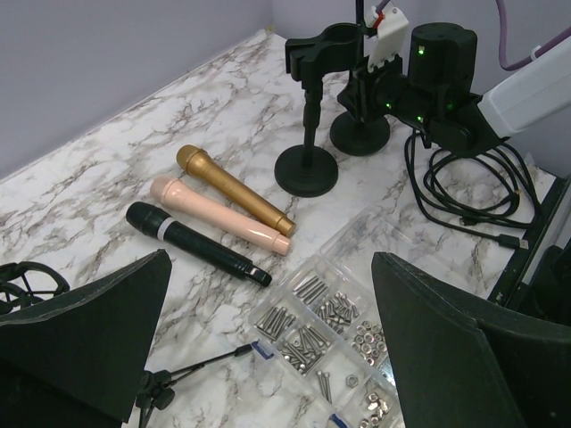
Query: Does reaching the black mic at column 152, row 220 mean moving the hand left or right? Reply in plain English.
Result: With the gripper as reference, the black mic sits to the left.
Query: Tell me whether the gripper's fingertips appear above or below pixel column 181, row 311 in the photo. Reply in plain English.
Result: The gripper's fingertips appear above pixel column 181, row 311 in the photo.
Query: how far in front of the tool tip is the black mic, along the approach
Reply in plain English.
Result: The forward offset of the black mic from the gripper's fingertips along the gripper's axis is 239 millimeters.
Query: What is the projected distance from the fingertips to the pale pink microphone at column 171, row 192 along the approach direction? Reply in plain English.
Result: The gripper's remaining advance to be level with the pale pink microphone is 289 millimeters.
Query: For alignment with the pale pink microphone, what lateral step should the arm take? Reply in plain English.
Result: The horizontal offset in the image from the tool tip to the pale pink microphone is 170 millimeters left.
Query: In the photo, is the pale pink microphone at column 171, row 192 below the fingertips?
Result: No.
